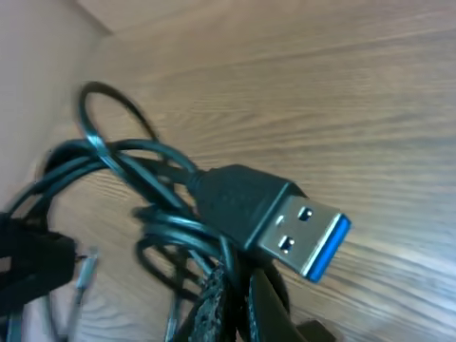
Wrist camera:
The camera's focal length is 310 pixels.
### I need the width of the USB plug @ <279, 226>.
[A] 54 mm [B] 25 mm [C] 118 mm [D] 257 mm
[B]

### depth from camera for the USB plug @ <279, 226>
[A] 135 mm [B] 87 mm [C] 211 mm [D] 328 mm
[B]

